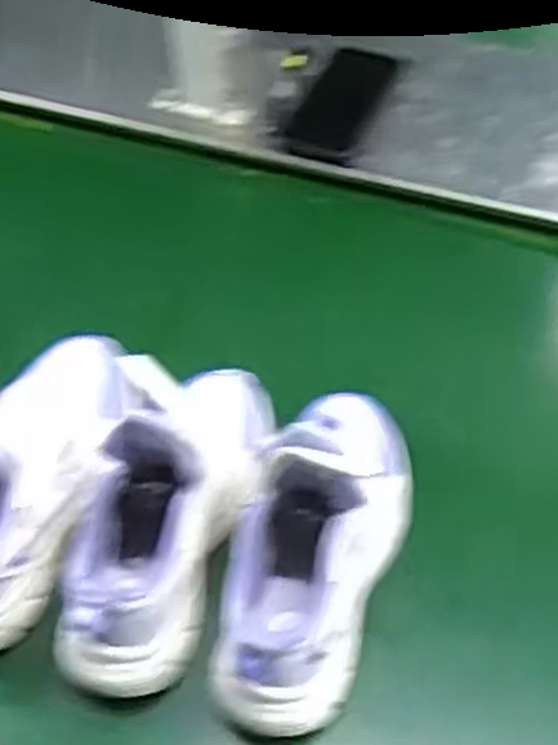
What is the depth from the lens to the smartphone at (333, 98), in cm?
94.8
